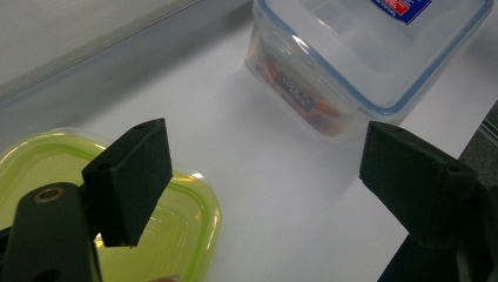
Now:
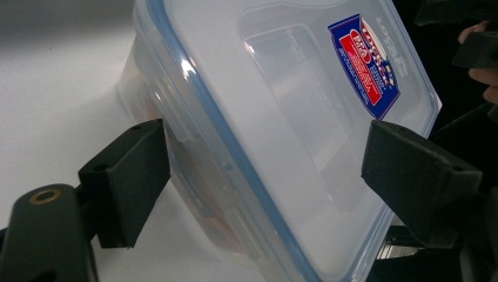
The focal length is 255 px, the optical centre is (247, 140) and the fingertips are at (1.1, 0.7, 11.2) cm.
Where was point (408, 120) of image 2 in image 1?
[448, 16]
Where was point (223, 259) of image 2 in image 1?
[328, 142]
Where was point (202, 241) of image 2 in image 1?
[312, 134]
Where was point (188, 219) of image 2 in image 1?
[299, 122]
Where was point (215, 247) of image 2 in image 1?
[321, 134]
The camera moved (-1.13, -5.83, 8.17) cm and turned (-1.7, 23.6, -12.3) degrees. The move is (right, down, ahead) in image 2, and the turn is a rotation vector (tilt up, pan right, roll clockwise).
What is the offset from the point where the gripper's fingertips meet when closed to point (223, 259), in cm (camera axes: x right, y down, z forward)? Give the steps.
Same point in image 1: (328, 142)
Lens distortion: small
Without the rotation = (328, 142) rotated by (1.7, -23.6, 12.3) degrees = (220, 140)
Disparity in y = 140 − 259 = -119 px
Pixels from centre = 140 − 140 = 0 px
Depth = (focal length × move down − pixels from centre × move ahead) / disparity = (255 × (-5.83) − 0 × 8.17) / (-119) = (-1486.65 − 0) / (-119) = -1486.65 / (-119) = 12.5 cm
Right of the camera = (x − centre x) × depth / focal length = (223 − 247) × 12.5 / 255 = -1.2 cm
Down from the camera = (y − centre y) × depth / focal length = (259 − 140) × 12.5 / 255 = 5.8 cm
From the fingertips = (right, down, depth) − fingertips = (-1.2, 5.8, 12.5) − (1.1, 0.7, 11.2) = (-2.3, 5.1, 1.3) cm
Is that point where the fingertips would close? no
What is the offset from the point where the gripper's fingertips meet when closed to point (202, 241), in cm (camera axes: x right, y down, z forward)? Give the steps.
Same point in image 1: (312, 134)
Lens distortion: small
Without the rotation = (312, 134) rotated by (1.7, -23.6, 12.3) degrees = (207, 129)
Disparity in y = 129 − 241 = -112 px
Pixels from centre = 129 − 140 = -11 px
Depth = (focal length × move down − pixels from centre × move ahead) / disparity = (255 × (-5.83) − (-11) × 8.17) / (-112) = (-1486.65 − (-89.87)) / (-112) = -1396.78 / (-112) = 12.5 cm
Right of the camera = (x − centre x) × depth / focal length = (202 − 247) × 12.5 / 255 = -2.2 cm
Down from the camera = (y − centre y) × depth / focal length = (241 − 140) × 12.5 / 255 = 5.0 cm
From the fingertips = (right, down, depth) − fingertips = (-2.2, 5.0, 12.5) − (1.1, 0.7, 11.2) = (-3.3, 4.3, 1.3) cm
Is that point where the fingertips would close? no
